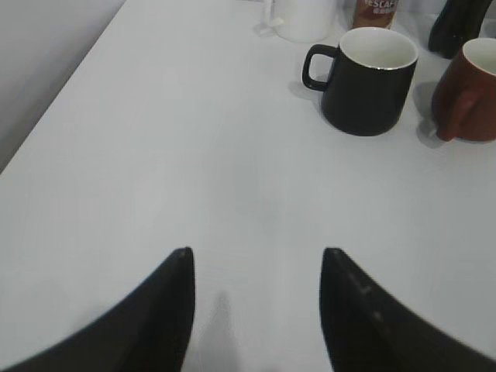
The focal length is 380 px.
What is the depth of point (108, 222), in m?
0.340
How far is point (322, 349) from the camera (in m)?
0.273
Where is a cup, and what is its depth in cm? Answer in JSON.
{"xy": [366, 88], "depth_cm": 38.7}
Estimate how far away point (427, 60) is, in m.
0.535
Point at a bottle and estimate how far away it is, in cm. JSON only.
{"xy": [457, 26], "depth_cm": 50.8}
